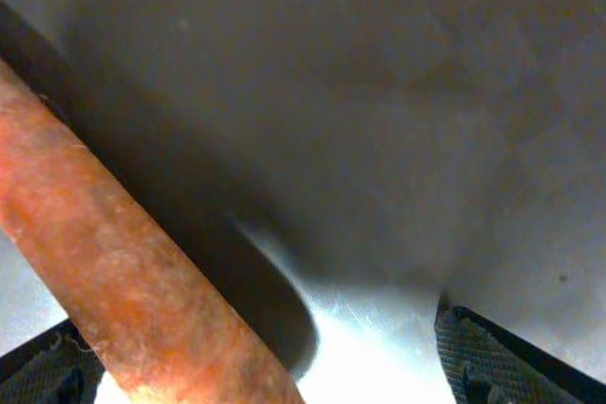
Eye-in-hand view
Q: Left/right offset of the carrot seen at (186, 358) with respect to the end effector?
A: left by 1.4 cm
